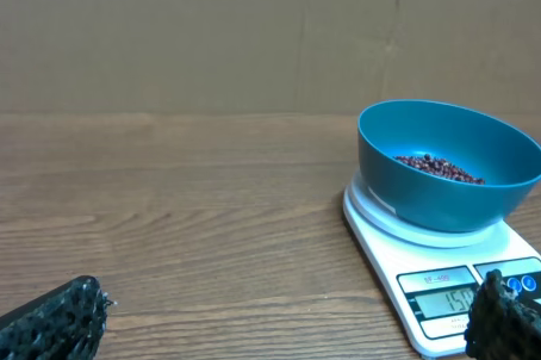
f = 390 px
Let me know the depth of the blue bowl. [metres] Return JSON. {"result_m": 0.433}
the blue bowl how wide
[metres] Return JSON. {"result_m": 0.137}
